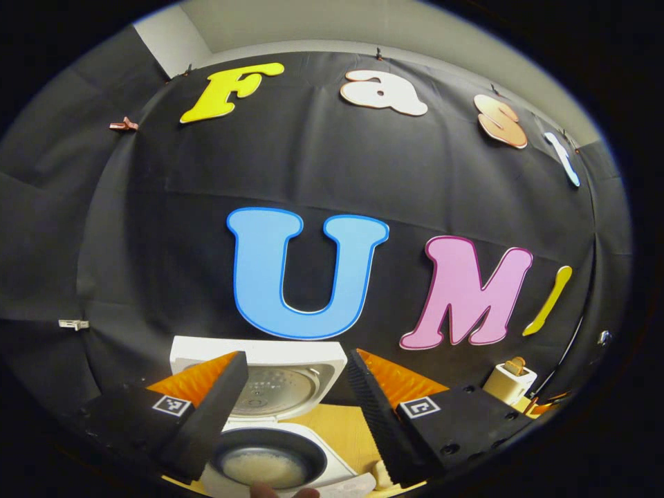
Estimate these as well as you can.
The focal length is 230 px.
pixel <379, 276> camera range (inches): 18.1
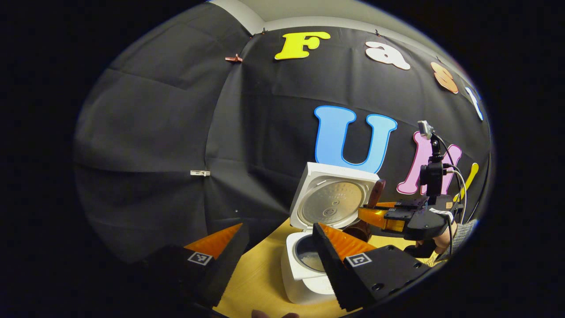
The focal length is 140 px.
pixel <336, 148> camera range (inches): 20.9
